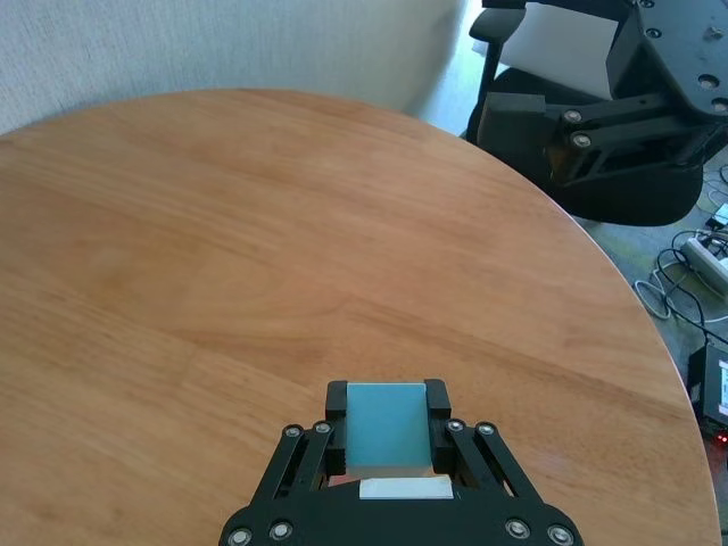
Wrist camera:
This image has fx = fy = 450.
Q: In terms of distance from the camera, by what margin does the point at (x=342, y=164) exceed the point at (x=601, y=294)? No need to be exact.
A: 0.07 metres
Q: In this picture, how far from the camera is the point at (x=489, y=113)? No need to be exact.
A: 0.14 metres
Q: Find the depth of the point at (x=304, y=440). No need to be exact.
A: 0.14 metres
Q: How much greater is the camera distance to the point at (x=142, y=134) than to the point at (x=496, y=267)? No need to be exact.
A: 0.06 metres
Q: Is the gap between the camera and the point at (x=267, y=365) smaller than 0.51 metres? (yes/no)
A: yes
